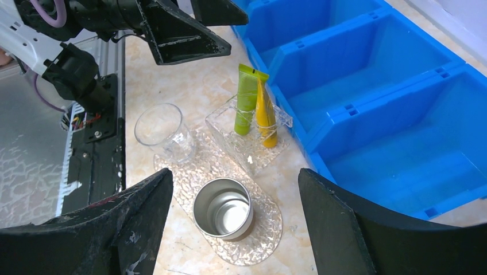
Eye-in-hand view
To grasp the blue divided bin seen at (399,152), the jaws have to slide right.
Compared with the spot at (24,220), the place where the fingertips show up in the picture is higher.
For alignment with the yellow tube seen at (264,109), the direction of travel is right.
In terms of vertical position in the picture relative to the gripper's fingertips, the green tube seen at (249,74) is further up.
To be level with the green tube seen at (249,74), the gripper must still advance 8.4 in.
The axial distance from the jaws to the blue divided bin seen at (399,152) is 6.2 in.
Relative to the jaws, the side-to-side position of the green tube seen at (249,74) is 0.5 in right.
